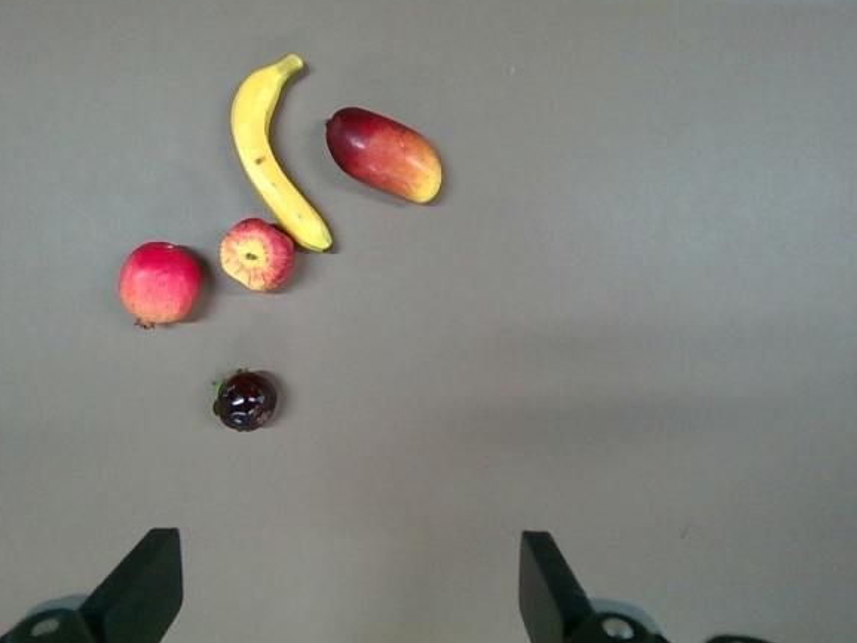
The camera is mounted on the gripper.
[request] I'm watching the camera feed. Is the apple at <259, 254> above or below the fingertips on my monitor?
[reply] Above.
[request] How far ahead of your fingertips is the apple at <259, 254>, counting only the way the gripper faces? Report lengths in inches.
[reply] ~15.2 inches.
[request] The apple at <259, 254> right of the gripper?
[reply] No.
